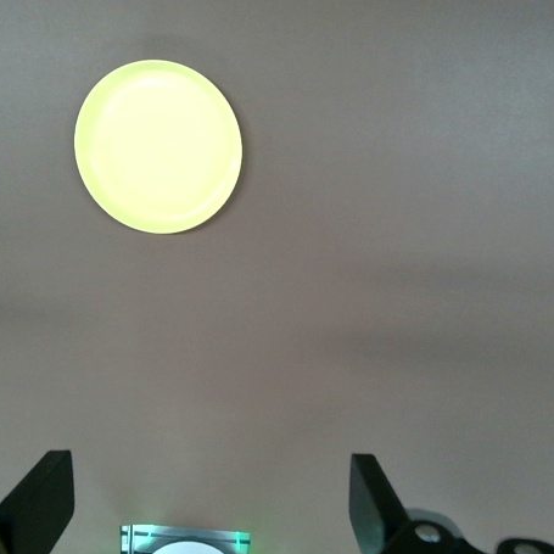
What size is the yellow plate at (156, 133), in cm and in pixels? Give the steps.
Actual size ≈ 18.7 cm
Edges: (96, 84), (219, 208)
Size in pixels = sqrt((219 - 96)^2 + (208 - 84)^2) = 175 px
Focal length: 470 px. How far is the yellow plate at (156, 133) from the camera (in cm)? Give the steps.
Distance from the camera = focal length * actual size / size in pixels = 470 * 18.7 / 175 = 50.2 cm
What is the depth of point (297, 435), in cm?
65.6
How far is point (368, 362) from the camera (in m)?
0.62
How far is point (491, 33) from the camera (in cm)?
50.4
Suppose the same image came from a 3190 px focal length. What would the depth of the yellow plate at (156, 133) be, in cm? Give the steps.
Distance from the camera = focal length * actual size / size in pixels = 3190 * 18.7 / 175 = 340.9 cm
